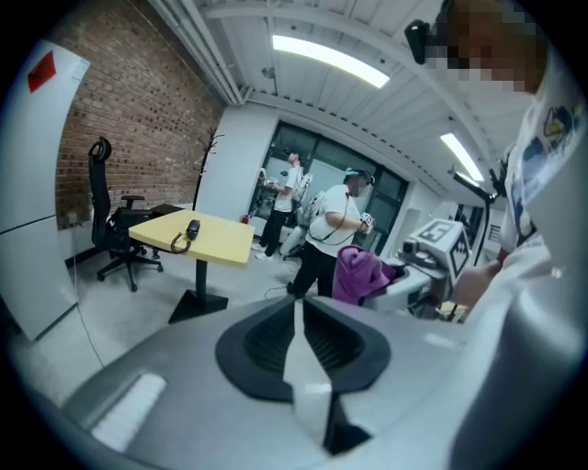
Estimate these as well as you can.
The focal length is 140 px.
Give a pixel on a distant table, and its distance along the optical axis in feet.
<220, 243>, 2.1 ft
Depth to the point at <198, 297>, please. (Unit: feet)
2.9
